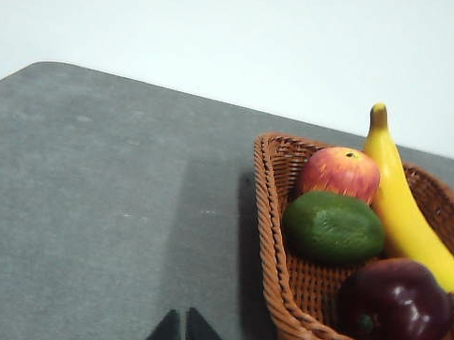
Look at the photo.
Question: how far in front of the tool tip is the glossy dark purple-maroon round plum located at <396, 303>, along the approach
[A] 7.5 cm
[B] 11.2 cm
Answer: B

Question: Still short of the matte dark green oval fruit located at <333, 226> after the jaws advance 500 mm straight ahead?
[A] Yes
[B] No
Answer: B

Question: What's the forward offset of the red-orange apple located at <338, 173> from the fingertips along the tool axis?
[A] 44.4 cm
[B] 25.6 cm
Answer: B

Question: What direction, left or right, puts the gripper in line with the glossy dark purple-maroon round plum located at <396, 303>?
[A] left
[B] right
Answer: B

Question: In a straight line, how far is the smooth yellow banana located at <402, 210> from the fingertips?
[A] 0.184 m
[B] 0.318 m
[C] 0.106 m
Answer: B

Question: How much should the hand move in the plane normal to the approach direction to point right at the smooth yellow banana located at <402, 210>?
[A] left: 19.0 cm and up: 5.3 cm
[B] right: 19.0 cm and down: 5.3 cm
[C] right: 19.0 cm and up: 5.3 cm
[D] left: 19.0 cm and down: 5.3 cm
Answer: B

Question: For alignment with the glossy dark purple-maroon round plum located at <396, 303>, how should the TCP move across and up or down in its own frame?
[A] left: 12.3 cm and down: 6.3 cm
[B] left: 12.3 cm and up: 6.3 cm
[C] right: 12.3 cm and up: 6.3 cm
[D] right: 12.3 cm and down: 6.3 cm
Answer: D

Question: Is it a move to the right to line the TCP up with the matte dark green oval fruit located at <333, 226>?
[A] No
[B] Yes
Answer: B

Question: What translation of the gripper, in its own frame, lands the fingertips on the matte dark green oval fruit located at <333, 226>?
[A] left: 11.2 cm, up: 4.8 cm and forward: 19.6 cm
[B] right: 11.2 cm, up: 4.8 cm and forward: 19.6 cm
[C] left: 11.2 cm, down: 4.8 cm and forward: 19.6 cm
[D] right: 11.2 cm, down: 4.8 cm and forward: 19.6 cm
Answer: D

